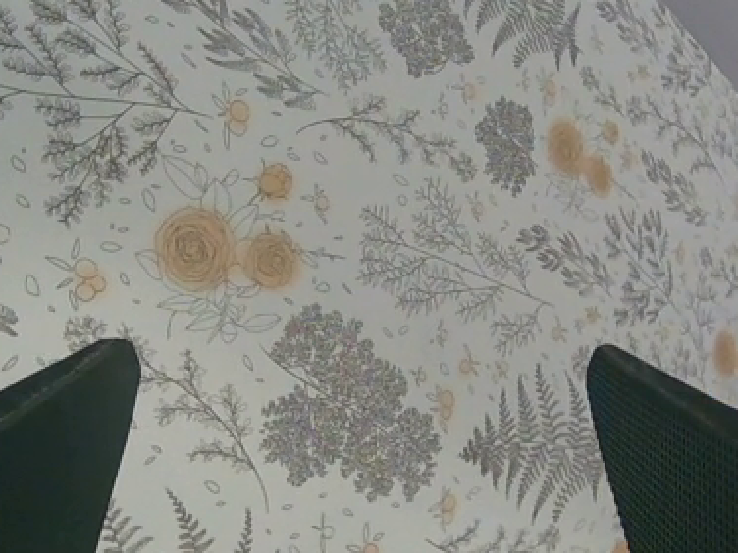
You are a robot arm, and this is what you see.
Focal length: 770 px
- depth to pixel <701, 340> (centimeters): 63.5
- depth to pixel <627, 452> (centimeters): 12.8
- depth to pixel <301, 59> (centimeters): 39.4
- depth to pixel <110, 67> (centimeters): 33.1
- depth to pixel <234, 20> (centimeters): 37.0
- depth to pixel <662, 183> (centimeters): 60.7
